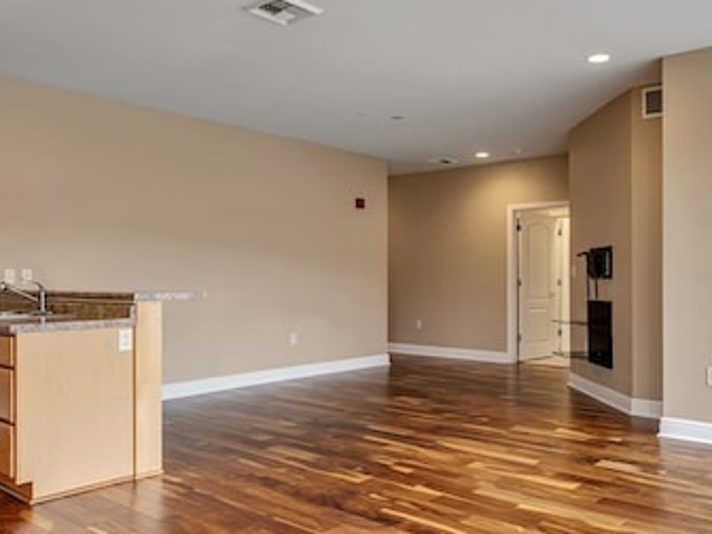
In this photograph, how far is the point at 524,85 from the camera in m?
4.89

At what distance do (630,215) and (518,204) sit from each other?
3058 mm

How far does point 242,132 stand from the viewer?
21.6 ft

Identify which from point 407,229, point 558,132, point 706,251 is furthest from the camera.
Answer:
point 407,229

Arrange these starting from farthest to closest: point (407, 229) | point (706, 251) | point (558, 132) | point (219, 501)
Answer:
point (407, 229) > point (558, 132) > point (706, 251) > point (219, 501)

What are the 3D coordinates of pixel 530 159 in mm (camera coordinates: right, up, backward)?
(2246, 1354, -7882)

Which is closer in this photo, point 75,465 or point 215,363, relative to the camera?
point 75,465

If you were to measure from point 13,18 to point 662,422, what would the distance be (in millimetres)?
4737

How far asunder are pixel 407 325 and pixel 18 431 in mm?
6277

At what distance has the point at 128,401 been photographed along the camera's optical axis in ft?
12.2

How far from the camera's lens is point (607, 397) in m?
5.40

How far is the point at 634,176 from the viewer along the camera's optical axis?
4.80 m

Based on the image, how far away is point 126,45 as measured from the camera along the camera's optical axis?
4.29m

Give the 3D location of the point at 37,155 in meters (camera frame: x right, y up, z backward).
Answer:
(-2.41, 0.85, -5.24)

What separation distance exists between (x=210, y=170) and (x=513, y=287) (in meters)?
3.95

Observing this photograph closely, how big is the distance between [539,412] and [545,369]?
2477mm

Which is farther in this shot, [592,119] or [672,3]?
[592,119]

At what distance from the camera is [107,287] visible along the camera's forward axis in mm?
5581

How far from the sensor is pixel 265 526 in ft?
9.41

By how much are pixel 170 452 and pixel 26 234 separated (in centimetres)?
217

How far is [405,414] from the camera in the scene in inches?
202

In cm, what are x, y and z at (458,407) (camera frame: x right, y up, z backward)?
(90, -120, -532)
